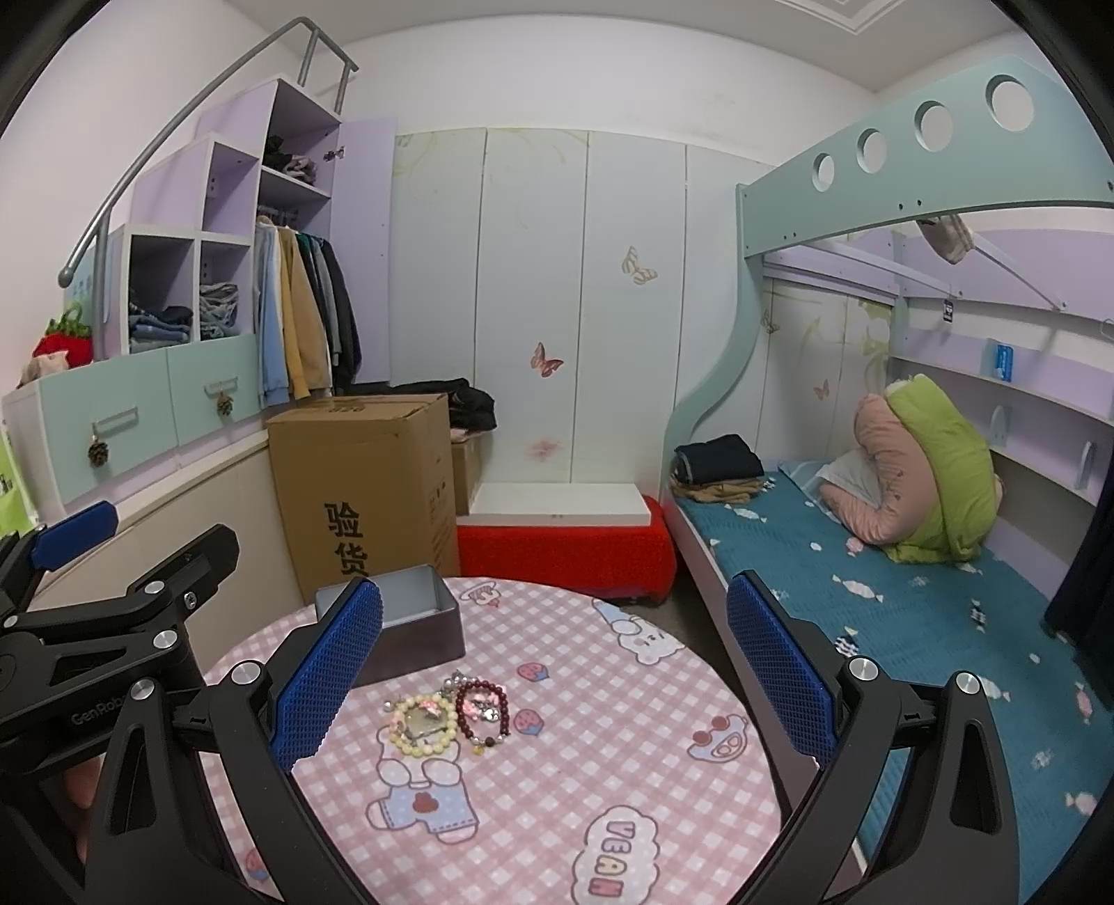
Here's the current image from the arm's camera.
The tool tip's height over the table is twenty-six centimetres.
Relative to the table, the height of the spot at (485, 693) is zero centimetres.
